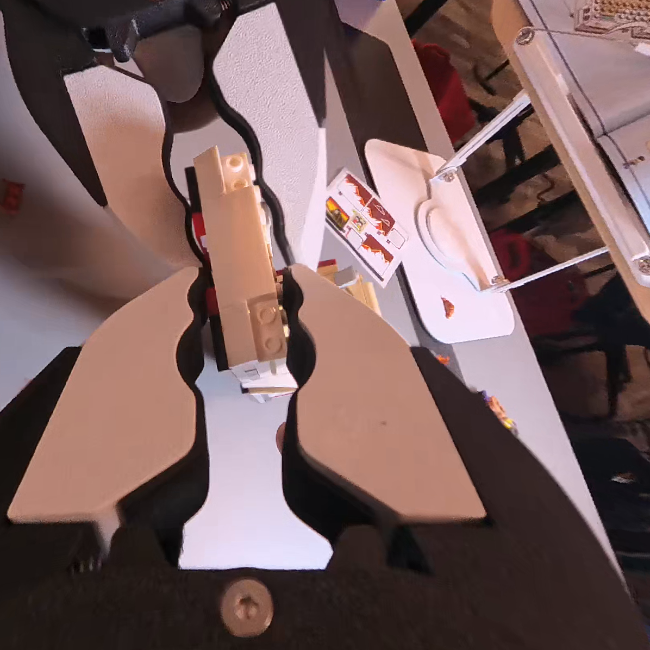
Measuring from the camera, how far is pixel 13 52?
11.3 centimetres

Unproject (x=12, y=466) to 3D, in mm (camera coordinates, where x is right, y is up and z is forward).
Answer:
(-50, -22, 62)

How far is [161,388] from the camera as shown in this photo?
3.15 inches

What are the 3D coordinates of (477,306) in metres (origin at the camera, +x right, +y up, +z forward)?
(0.149, 0.021, 0.494)

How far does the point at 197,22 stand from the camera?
13.3cm

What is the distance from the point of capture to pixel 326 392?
0.085m

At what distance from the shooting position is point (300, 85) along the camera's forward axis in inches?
5.43

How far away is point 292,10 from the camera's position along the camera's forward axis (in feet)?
0.434

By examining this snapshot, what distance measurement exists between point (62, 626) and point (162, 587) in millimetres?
11

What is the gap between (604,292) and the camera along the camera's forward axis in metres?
1.994

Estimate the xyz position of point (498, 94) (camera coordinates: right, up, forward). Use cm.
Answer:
(112.3, 158.0, 316.1)

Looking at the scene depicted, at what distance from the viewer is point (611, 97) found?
339 millimetres

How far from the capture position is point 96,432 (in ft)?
0.229

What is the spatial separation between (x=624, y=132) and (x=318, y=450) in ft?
1.182

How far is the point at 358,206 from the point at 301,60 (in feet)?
0.943
